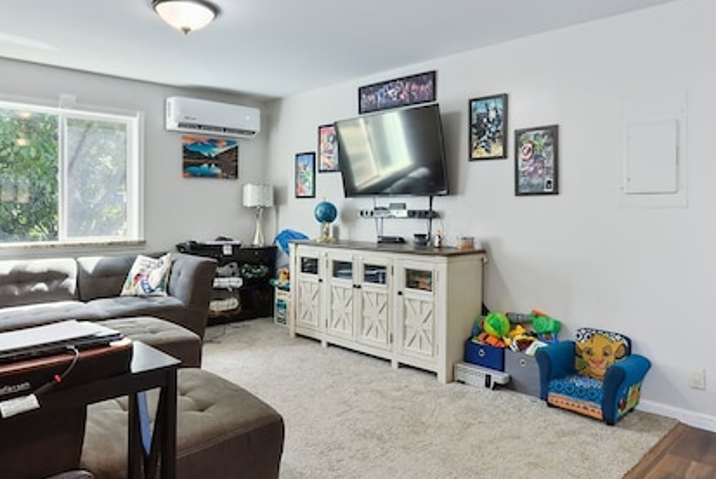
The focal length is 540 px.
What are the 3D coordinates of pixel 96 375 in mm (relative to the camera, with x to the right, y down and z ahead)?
(-646, 334, 1381)

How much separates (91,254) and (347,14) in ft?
10.8

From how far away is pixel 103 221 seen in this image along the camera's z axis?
5.12 meters

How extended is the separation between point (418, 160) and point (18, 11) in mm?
2820

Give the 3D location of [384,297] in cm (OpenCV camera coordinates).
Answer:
(20, 44, 411)

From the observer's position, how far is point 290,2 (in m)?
3.09

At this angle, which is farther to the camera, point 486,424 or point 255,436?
point 486,424

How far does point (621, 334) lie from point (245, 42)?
10.6 feet

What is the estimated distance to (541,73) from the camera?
357 cm

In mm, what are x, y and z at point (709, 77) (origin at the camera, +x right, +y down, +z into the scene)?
(1940, -893, 2821)

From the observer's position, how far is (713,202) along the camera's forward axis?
112 inches

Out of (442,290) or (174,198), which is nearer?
(442,290)

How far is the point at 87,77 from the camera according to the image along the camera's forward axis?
4886 millimetres

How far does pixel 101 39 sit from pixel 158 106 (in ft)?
4.88

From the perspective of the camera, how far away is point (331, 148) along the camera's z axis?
525 cm

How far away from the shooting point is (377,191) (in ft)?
15.1

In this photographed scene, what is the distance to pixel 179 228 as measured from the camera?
18.1 ft

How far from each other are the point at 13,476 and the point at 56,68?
4.26 meters

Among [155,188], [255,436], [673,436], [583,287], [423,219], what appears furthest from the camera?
[155,188]

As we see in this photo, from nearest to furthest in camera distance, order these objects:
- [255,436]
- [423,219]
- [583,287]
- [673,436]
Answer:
[255,436]
[673,436]
[583,287]
[423,219]

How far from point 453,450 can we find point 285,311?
2913 millimetres

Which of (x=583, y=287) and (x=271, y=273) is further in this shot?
(x=271, y=273)

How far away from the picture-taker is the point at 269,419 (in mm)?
2142
